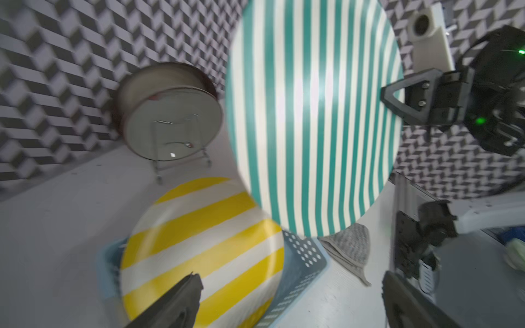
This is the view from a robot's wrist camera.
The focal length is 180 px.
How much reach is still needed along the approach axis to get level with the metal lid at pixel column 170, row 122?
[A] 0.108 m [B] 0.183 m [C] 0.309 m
C

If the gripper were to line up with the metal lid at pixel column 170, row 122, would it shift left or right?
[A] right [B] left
B

